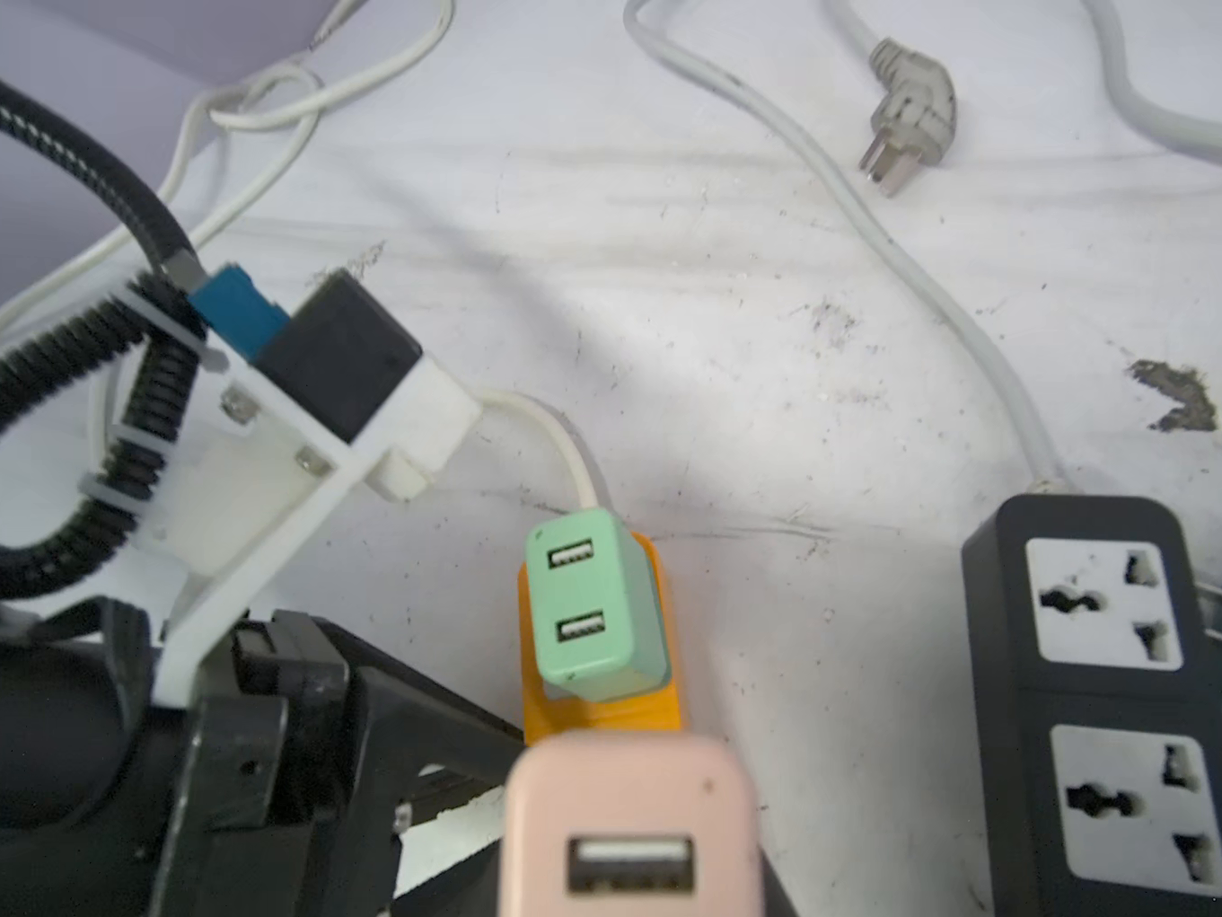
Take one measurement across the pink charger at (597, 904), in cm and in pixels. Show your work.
Actual span: about 2.5 cm
Edges: (499, 904), (762, 904)
Apparent span = 762 - 499 = 263 px
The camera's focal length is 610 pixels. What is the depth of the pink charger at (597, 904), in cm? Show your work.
Distance = focal length * actual span / apparent span = 610 * 2.5 / 263 = 5.8 cm
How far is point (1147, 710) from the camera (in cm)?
15.8
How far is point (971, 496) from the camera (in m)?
0.22
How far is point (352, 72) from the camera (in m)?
0.39
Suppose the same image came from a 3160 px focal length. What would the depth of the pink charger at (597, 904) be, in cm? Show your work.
Distance = focal length * actual span / apparent span = 3160 * 2.5 / 263 = 30.0 cm
